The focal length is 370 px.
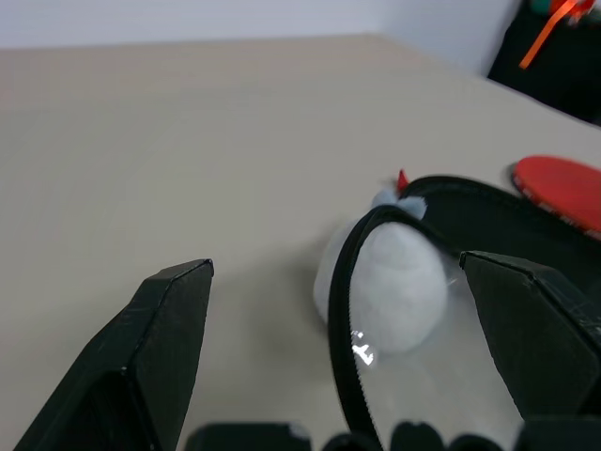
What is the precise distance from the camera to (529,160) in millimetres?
384

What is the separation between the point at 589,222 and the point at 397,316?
0.812ft

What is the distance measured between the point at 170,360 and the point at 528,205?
13.49 inches

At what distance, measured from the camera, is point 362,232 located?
145 mm

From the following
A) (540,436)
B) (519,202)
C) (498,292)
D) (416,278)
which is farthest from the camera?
(519,202)

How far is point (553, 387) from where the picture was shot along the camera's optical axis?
68 millimetres

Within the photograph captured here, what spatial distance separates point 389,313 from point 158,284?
0.121 m

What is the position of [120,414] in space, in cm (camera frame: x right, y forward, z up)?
(-2.9, 5.9, -3.0)

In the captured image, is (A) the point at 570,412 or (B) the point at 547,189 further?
(B) the point at 547,189

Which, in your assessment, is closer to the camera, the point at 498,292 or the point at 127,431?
the point at 127,431

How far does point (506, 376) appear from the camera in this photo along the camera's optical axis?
0.084 meters

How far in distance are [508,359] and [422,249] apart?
10.0cm

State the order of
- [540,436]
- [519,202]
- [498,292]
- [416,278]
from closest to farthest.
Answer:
[540,436]
[498,292]
[416,278]
[519,202]

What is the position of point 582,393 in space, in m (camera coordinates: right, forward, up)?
(0.048, 0.061, -0.028)

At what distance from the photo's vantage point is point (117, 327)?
64 millimetres

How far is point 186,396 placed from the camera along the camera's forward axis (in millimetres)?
79

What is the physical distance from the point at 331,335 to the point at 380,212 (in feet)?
0.223

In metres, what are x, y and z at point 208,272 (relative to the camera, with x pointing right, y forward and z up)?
(-0.025, 0.103, -0.012)

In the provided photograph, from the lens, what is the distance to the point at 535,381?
0.240 ft

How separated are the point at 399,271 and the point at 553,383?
0.104 metres

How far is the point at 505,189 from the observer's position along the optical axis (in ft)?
1.186

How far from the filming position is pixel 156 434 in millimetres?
64

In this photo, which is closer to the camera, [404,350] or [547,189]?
[404,350]
